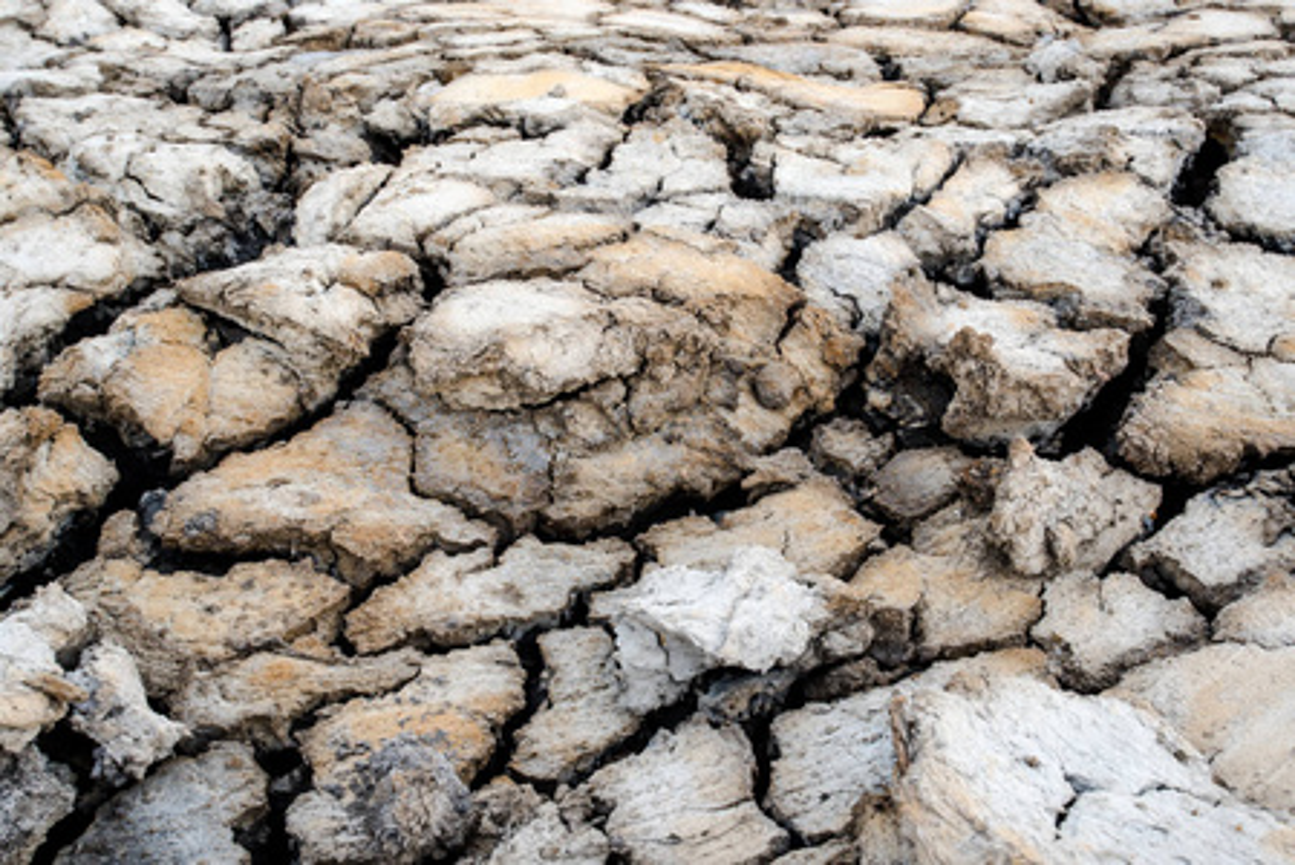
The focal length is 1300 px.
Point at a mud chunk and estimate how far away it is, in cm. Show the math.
Location: (610, 384)
Edges: (408, 419), (852, 338)
Span in pixels = sqrt((852 - 408)^2 + (419 - 338)^2) = 451 px
Actual span: about 25.0 cm
Distance = focal length * actual span / span in pixels = 1300 * 25.0 / 451 = 72.1 cm
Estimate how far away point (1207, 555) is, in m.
0.648
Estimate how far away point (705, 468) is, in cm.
71.5
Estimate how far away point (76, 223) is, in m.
0.819
